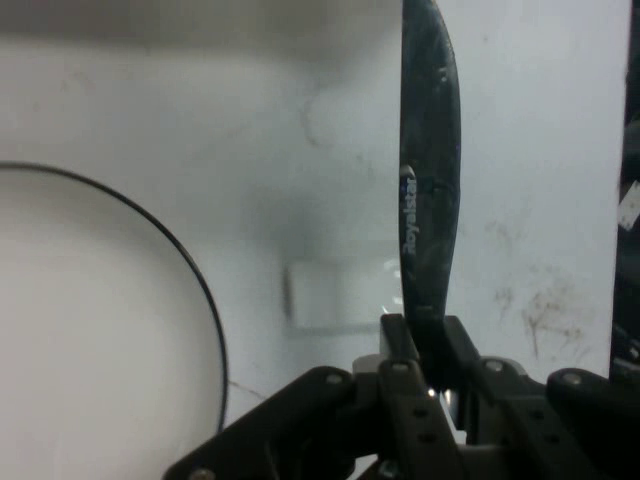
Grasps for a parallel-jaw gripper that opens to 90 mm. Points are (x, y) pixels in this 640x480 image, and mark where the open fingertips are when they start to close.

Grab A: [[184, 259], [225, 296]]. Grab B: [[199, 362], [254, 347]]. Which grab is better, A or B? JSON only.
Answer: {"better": "B", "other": "too_narrow"}

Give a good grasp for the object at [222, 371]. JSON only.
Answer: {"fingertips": [[189, 314], [245, 293]]}

